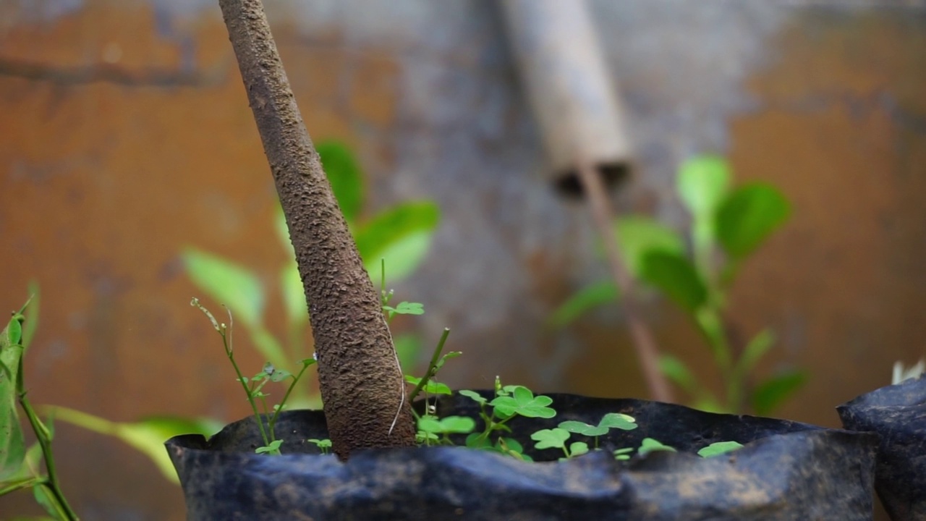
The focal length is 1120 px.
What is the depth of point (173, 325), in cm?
53.2
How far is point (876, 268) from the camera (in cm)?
58.8
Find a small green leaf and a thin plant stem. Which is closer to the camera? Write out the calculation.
Small green leaf: at (396, 234), depth ≈ 46.7 cm
Thin plant stem: at (624, 283), depth ≈ 52.8 cm
Depths: 46.7 < 52.8
Closer to the camera: small green leaf
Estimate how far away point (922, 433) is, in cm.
28.5
